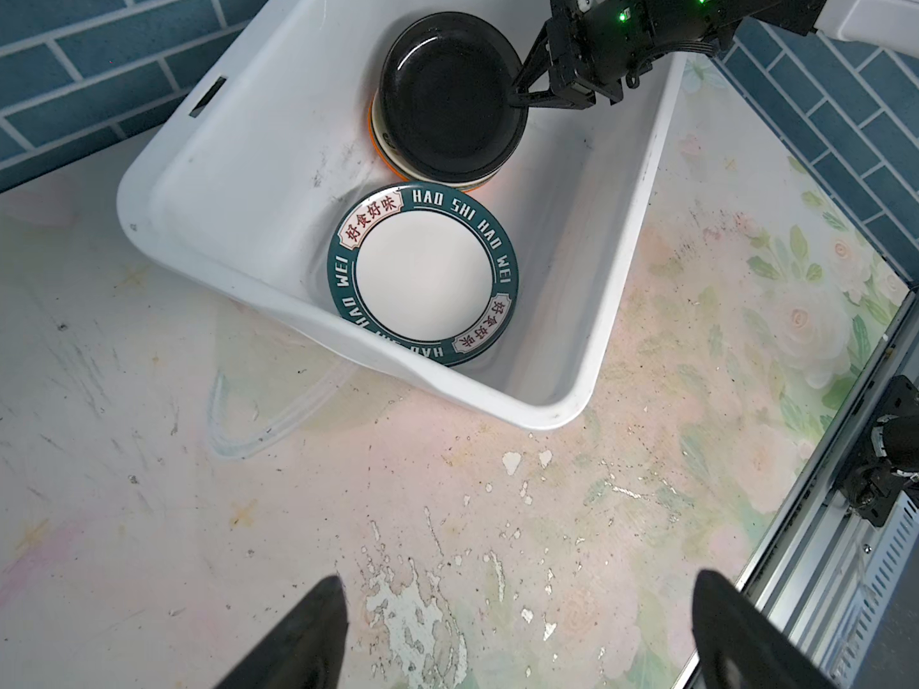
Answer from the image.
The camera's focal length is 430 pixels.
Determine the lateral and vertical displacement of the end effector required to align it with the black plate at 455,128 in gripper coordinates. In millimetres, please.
58 mm left / 75 mm up
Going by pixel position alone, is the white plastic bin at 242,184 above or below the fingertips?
above
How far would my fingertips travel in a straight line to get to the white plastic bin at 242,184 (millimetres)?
347 mm
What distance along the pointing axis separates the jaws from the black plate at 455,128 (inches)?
16.7 in
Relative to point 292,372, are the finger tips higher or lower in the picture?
lower
